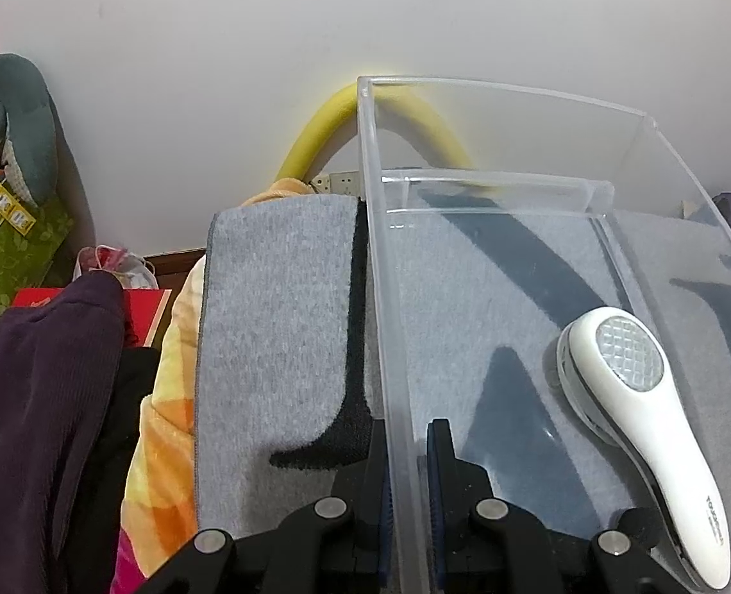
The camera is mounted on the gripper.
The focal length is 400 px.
Which is nearer to the camera, would you say: point column 388, row 83 or the yellow foam tube?

point column 388, row 83

